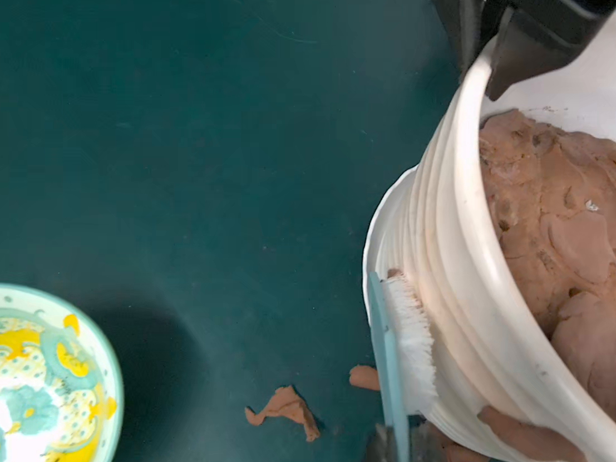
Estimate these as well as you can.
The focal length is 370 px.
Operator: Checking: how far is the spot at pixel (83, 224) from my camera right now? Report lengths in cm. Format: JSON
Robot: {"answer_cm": 28.1}
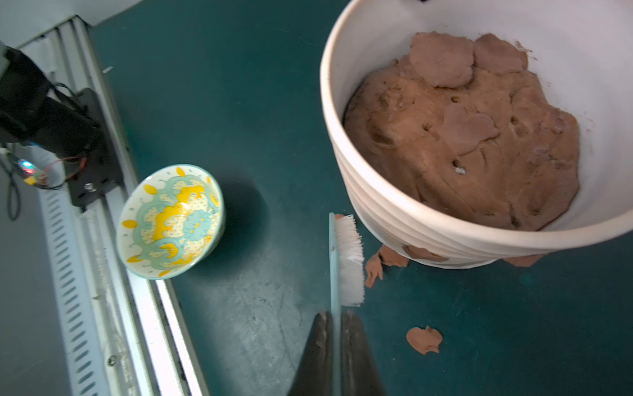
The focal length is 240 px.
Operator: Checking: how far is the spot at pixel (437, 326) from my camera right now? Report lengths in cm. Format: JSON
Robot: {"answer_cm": 25.0}
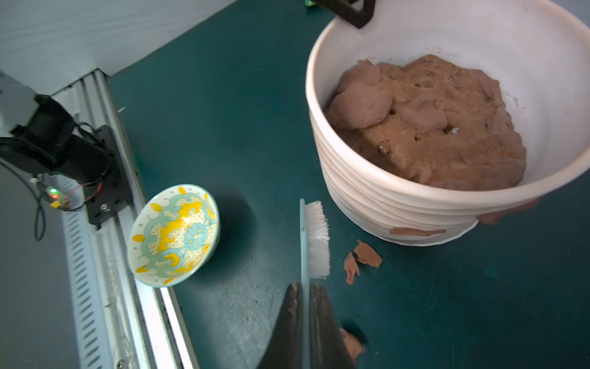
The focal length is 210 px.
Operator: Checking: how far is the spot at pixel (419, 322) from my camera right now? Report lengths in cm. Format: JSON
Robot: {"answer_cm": 23.7}
